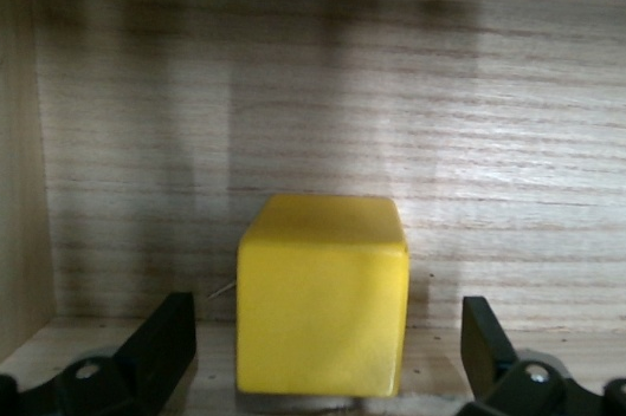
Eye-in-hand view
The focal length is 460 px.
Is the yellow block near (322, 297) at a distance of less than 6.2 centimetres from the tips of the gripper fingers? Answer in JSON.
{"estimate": true}
